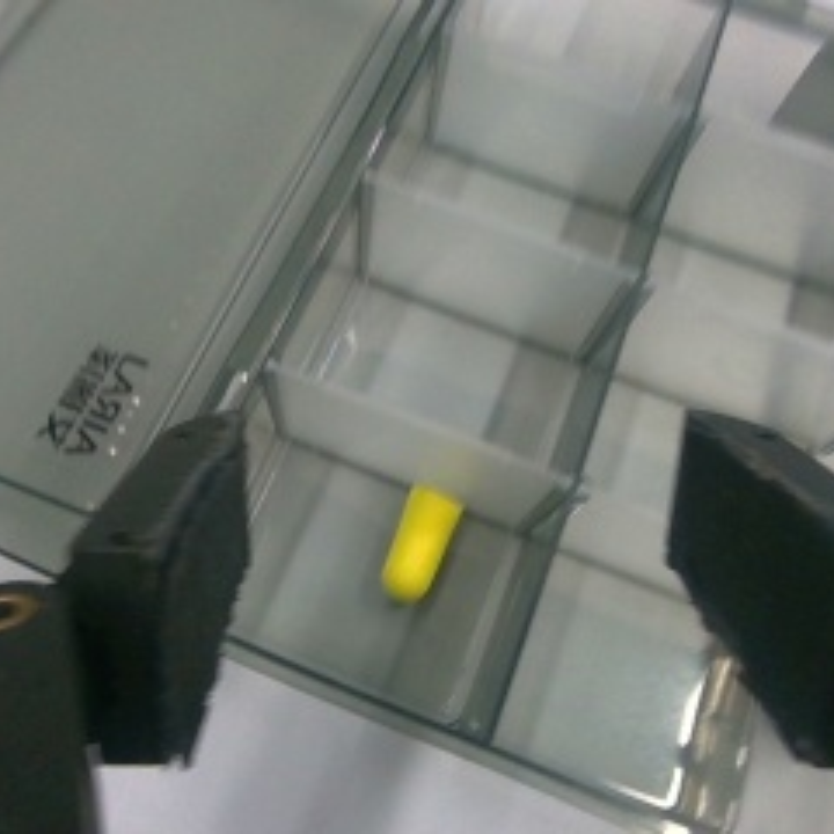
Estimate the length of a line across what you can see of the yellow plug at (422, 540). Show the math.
True span ≈ 2.5 cm
Edges: (402, 598), (440, 490)
Apparent span = √((440 - 402)² + (598 - 490)²) = 114 px
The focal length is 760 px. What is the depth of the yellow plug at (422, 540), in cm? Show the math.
Depth = focal length · true span / apparent span = 760 · 2.5 / 114 = 16.7 cm
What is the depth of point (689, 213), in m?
0.20
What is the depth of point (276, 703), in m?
0.17
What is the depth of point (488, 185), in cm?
21.5
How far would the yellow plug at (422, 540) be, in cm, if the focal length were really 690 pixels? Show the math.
Depth = focal length · true span / apparent span = 690 · 2.5 / 114 = 15.1 cm
